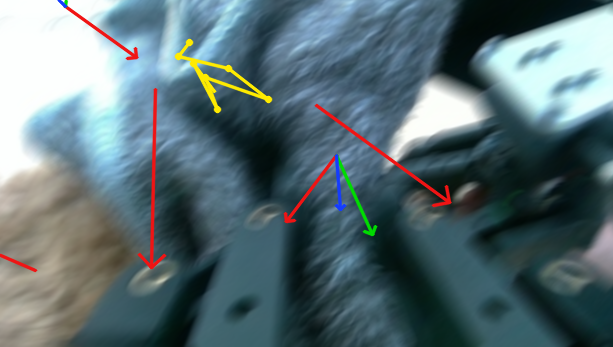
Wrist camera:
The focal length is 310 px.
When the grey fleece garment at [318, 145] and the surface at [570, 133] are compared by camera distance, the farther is the surface at [570, 133].
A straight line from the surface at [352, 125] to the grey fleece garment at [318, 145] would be one centimetre long.
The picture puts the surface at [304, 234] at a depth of nine centimetres.
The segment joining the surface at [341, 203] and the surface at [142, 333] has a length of five centimetres.
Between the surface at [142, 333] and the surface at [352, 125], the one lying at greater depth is the surface at [352, 125].
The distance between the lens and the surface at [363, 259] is nine centimetres.
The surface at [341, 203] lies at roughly nine centimetres from the camera.
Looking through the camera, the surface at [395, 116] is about nine centimetres away.
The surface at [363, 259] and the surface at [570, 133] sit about nine centimetres from each other.
